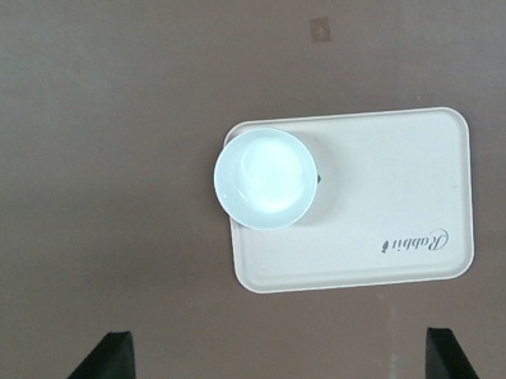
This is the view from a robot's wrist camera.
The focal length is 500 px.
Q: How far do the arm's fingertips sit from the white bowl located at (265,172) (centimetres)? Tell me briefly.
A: About 44.2 centimetres.
